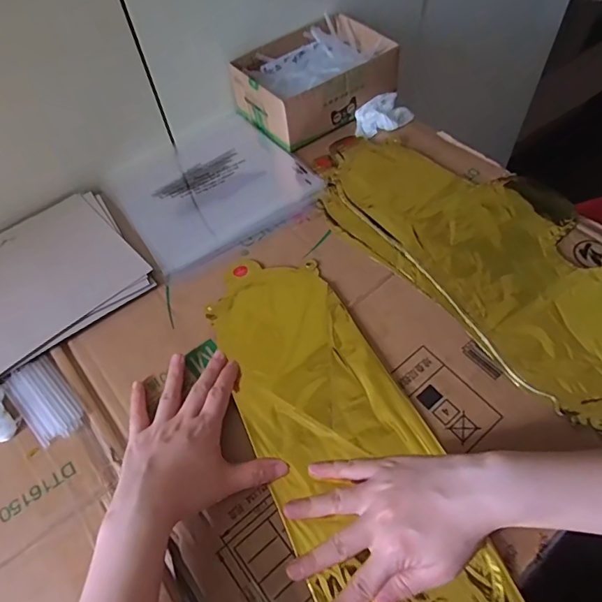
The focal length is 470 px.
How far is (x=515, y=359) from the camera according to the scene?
0.426 metres

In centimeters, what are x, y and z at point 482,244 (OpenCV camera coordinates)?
(18.7, -5.8, 48.5)

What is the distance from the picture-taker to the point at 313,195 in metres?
0.550

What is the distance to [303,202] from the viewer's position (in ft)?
1.794

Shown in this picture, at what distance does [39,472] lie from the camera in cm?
39.7

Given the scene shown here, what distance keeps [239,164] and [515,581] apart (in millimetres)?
511

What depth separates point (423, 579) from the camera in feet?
1.060

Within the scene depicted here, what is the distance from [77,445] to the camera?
0.407 m

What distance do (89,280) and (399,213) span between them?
0.342 meters

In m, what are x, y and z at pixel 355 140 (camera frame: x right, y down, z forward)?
(0.068, -0.202, 0.592)

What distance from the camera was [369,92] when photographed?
0.614 metres

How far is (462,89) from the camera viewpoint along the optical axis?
1248 millimetres

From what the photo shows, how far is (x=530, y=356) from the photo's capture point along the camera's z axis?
1.403 feet

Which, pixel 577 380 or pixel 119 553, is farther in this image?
pixel 577 380

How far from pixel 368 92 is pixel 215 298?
348 mm

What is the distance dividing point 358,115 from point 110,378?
0.443 meters

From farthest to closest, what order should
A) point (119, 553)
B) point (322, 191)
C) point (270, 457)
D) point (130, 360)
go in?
point (322, 191)
point (130, 360)
point (270, 457)
point (119, 553)

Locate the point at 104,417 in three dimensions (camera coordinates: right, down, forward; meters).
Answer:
(-0.176, 0.105, 0.421)

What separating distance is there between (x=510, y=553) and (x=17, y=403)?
0.431 m

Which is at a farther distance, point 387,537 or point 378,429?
point 378,429

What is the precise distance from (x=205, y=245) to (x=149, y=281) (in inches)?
2.92

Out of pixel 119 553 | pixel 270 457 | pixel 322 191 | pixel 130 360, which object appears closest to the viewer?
pixel 119 553

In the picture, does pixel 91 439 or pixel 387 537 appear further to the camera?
pixel 91 439
